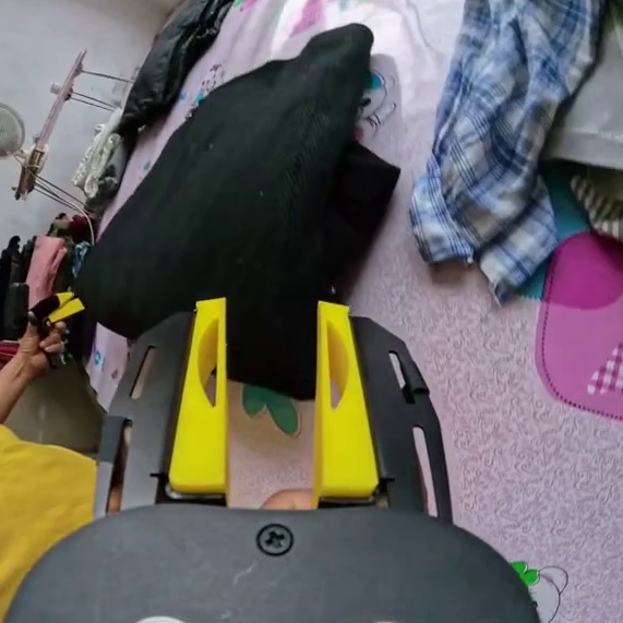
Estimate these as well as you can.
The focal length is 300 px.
**Question:** For this image, determine the depth of the spot at (410,270). In inches, please.
**Answer:** 11.4 inches

**Question:** For this image, determine the depth of the spot at (452,444). In inches, please.
**Answer:** 9.4 inches

**Question:** For this image, determine the depth of the spot at (513,314). In inches, please.
**Answer:** 9.0 inches

**Question:** For this image, determine the depth of the spot at (351,203). In inches, please.
**Answer:** 11.4 inches

**Question:** For this image, determine the depth of the spot at (446,61). In inches, please.
**Answer:** 11.1 inches

**Question:** For this image, determine the depth of the spot at (428,314). In inches, please.
**Answer:** 10.7 inches

